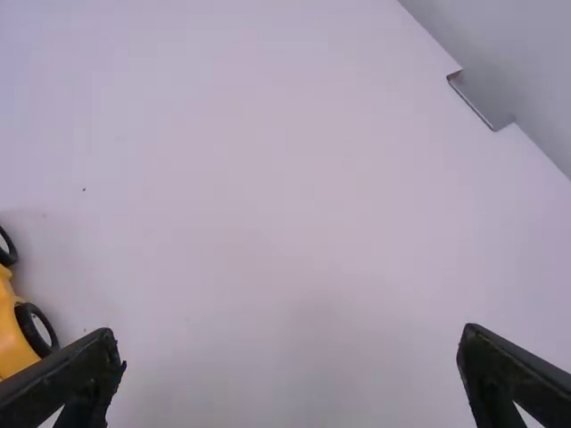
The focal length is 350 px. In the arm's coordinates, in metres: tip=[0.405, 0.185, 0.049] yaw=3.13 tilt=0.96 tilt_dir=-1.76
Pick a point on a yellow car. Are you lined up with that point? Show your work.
Yellow car: at (28, 339)
Going straight down, the gripper lands at: (247, 370)
Offset right in the image ≈ -0.088 m
Offset up in the image ≈ 0.008 m
Image right, in the arm's axes = (cos(yaw), sin(yaw)) = (cos(3.13), sin(3.13)) = (-1.000, 0.012)
Image up, in the arm's axes = (-sin(yaw), cos(yaw)) = (-0.012, -1.000)
Move = offset right * image right + offset up * image up = -0.088 * (-1.000, 0.012) + 0.008 * (-0.012, -1.000) = (0.088, -0.009) m
Target = tip + move = (0.405, 0.185) + (0.088, -0.009) = (0.493, 0.176) m
Distance to move = sqrt(0.088^2 + (-0.009)^2) = 0.088 m
Lined up (within 0.02 m)? 0.088 >= 0.02, so no
